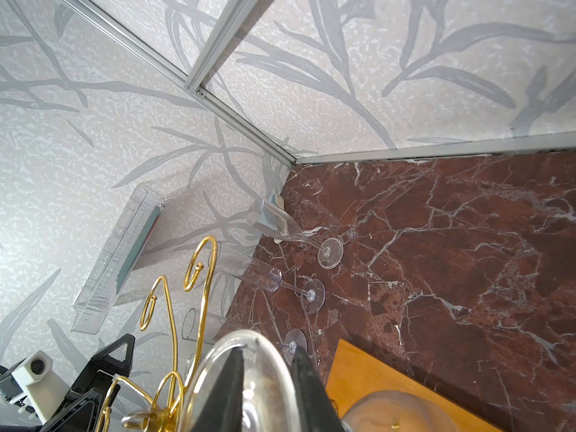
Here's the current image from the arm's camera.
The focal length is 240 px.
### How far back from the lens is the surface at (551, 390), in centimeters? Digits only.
26.7

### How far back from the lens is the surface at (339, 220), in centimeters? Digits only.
57.3

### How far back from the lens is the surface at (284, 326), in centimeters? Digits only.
56.7

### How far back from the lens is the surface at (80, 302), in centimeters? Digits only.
61.0

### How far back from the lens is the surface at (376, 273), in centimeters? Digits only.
45.4

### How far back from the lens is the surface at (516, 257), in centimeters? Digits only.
32.8

